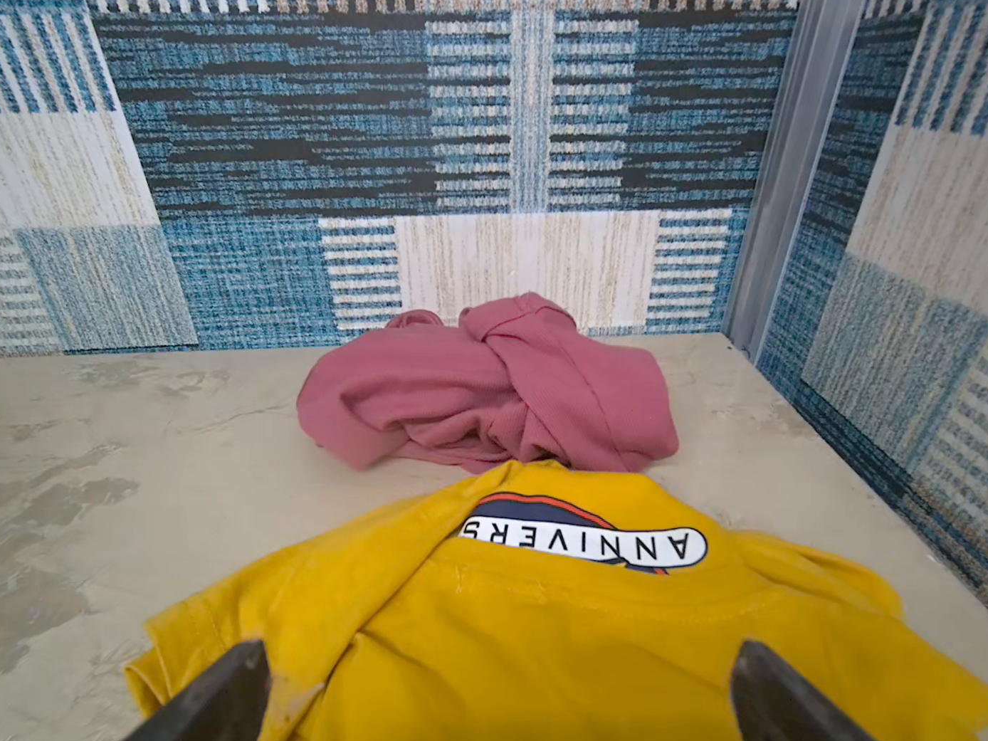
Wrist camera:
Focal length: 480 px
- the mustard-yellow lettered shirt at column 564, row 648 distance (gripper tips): 0.104 m.
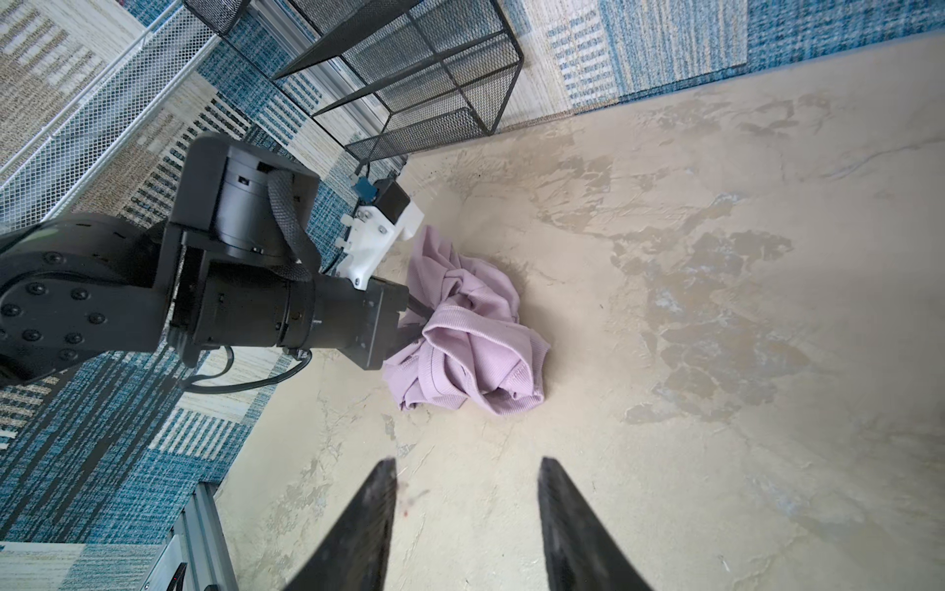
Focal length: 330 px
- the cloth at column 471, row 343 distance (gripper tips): 0.201 m.
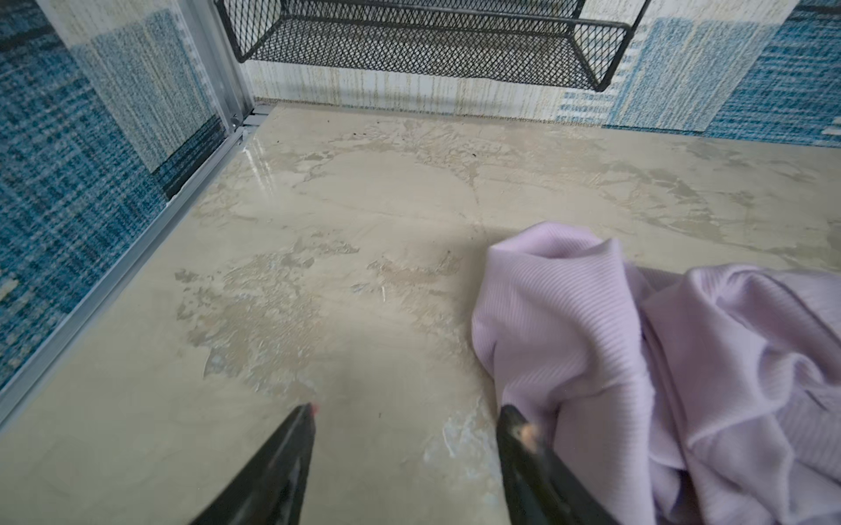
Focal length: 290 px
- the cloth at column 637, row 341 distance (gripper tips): 0.090 m.
